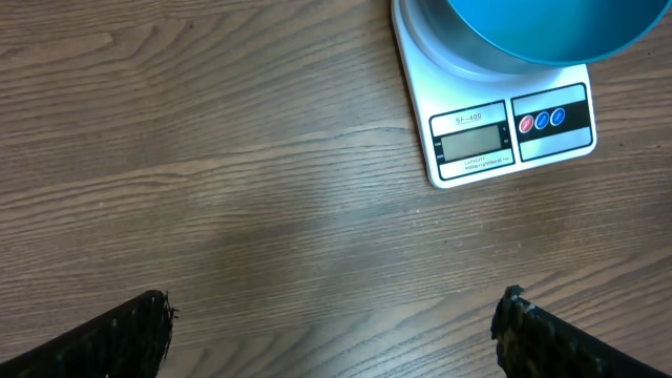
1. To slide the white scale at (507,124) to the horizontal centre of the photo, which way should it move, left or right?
Left
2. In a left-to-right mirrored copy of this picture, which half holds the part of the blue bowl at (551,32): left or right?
Left
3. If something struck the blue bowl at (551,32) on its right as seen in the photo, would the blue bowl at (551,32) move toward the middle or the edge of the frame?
The middle
